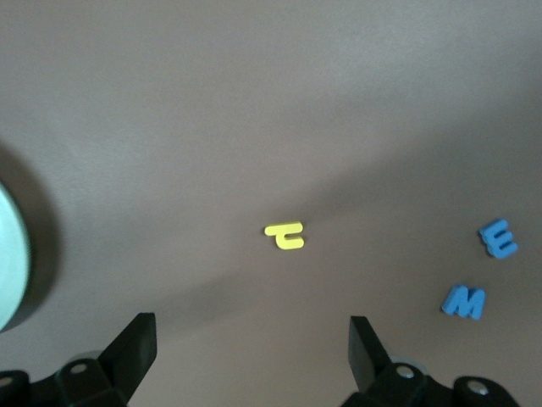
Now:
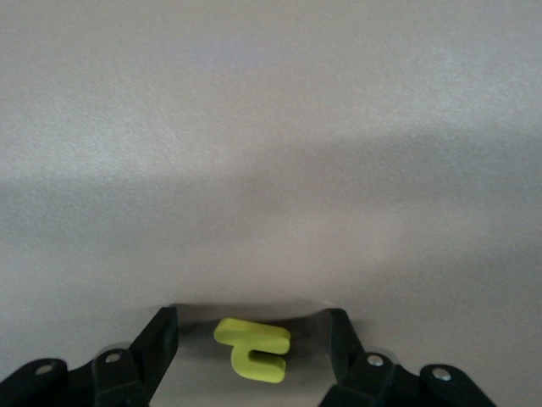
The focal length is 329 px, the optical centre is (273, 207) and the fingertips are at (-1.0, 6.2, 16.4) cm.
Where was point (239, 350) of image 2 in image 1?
[279, 236]
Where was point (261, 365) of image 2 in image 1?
[290, 240]
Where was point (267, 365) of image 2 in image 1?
[293, 240]
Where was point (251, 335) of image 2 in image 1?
[283, 228]
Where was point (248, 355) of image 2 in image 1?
[284, 237]
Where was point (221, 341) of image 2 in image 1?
[269, 234]
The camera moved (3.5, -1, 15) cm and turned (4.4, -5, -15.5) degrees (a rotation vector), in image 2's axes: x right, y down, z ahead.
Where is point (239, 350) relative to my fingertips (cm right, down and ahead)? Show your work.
Match in image 1: (279, 236)
Lens distortion: small
Without the rotation = (279, 236) rotated by (-4.4, 5, 15.5) degrees = (296, 266)
Disparity in y = 266 - 350 = -84 px
Pixels from centre = 266 - 207 = 59 px
Depth = (focal length · move down - pixels from centre · move ahead) / disparity = (329 · (-1) - 59 · 15) / (-84) = (-329 - 885) / (-84) = -1214 / (-84) = 14.5 cm
Right of the camera = (x - centre x) · depth / focal length = (239 - 273) · 14.5 / 329 = -1.5 cm
Down from the camera = (y - centre y) · depth / focal length = (350 - 207) · 14.5 / 329 = 6.3 cm
From the fingertips = (right, down, depth) - fingertips = (-1.5, 6.3, 14.5) - (-1.0, 6.2, 16.4) = (-0.5, 0.1, -1.9) cm
Between the fingers? yes
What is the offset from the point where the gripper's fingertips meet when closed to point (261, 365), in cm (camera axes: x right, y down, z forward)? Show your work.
Match in image 1: (290, 240)
Lens distortion: small
Without the rotation = (290, 240) rotated by (-4.4, 5, 15.5) degrees = (306, 273)
Disparity in y = 273 - 365 = -92 px
Pixels from centre = 273 - 207 = 66 px
Depth = (focal length · move down - pixels from centre · move ahead) / disparity = (329 · (-1) - 66 · 15) / (-92) = (-329 - 990) / (-92) = -1319 / (-92) = 14.3 cm
Right of the camera = (x - centre x) · depth / focal length = (261 - 273) · 14.3 / 329 = -0.5 cm
Down from the camera = (y - centre y) · depth / focal length = (365 - 207) · 14.3 / 329 = 6.9 cm
From the fingertips = (right, down, depth) - fingertips = (-0.5, 6.9, 14.3) - (-1.0, 6.2, 16.4) = (0.5, 0.7, -2.1) cm
Between the fingers? yes
